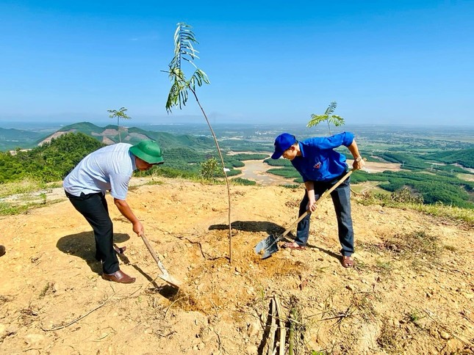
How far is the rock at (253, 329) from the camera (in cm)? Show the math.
Opposite edges: (253, 321), (253, 335)
Actual size: about 14.0 cm
Apparent size = 335 - 321 = 14 px
Focal length: about 250 px
Depth = focal length * actual size / apparent size = 250 * 14.0 / 14 = 250.0 cm
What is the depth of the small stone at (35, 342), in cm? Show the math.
Opposite edges: (24, 340), (44, 340)
Actual size: about 17.7 cm
Apparent size = 44 - 24 = 20 px
Depth = focal length * actual size / apparent size = 250 * 17.7 / 20 = 221.2 cm
